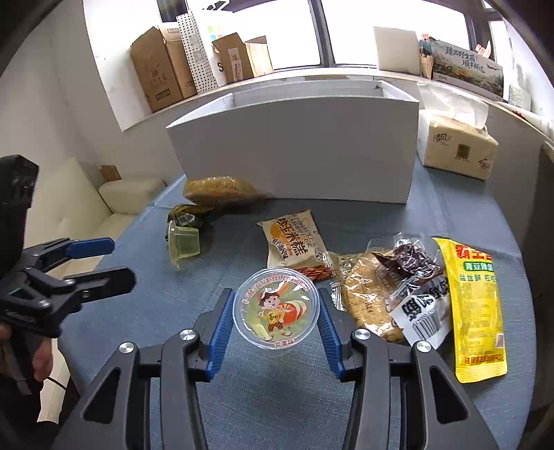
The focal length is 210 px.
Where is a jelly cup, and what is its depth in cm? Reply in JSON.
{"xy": [276, 309], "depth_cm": 10.6}
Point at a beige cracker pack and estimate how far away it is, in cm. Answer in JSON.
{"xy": [367, 298], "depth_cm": 13.4}
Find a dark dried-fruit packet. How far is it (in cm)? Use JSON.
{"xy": [409, 261], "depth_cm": 13.0}
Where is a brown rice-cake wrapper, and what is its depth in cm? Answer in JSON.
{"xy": [294, 242], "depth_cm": 18.2}
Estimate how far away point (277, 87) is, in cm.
31.7
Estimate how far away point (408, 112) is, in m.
0.137
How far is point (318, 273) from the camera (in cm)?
17.2
